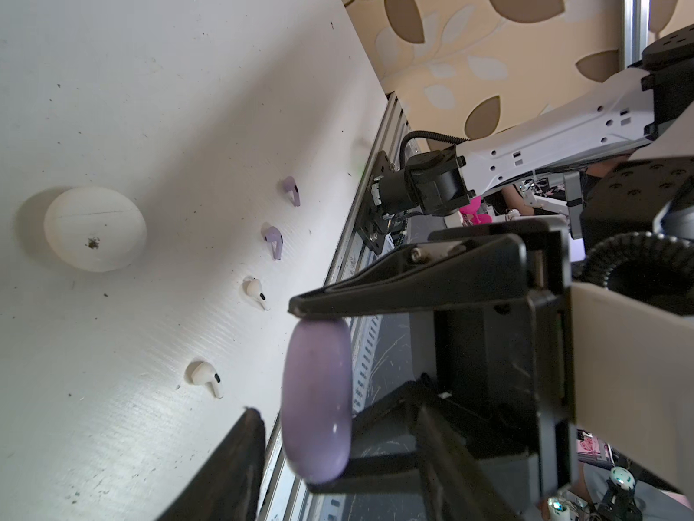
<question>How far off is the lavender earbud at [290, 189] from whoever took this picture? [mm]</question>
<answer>about 327 mm</answer>
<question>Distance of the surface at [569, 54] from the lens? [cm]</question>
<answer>about 55.1 cm</answer>
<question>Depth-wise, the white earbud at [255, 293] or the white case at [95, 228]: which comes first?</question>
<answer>the white case</answer>
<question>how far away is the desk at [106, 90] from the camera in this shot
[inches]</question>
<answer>about 7.8 in</answer>
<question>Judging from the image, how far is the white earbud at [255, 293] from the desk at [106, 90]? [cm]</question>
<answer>about 17.6 cm</answer>
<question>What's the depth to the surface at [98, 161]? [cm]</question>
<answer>about 18.9 cm</answer>
